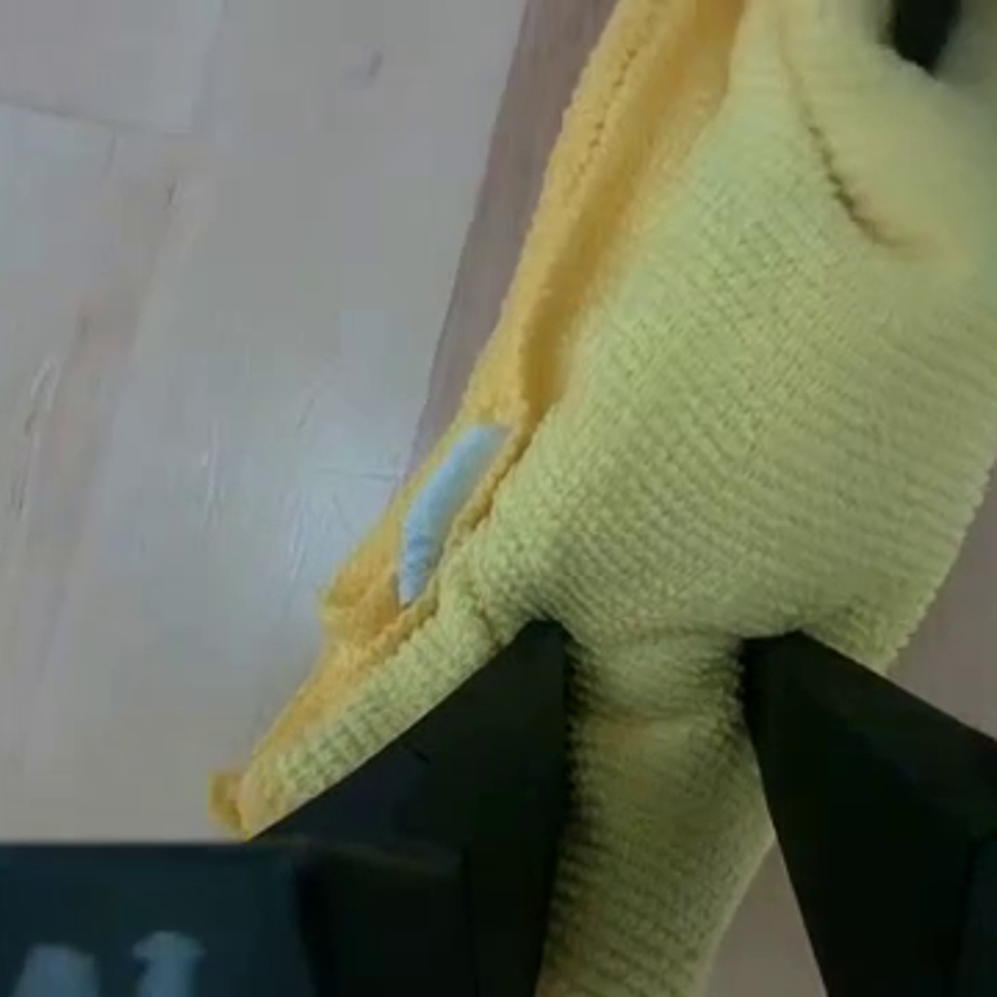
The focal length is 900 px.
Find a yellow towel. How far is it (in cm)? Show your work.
Location: (743, 386)
Endpoints: (497, 333), (947, 565)
Size in pixels = √((947 − 497)² + (565 − 333)²) = 506 px
Actual size ≈ 5.7 cm
Distance from the camera = focal length × actual size ÷ size in pixels = 900 × 5.7 ÷ 506 = 10.1 cm
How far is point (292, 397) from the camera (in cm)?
11.2
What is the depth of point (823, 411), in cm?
9.3
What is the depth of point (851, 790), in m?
0.076
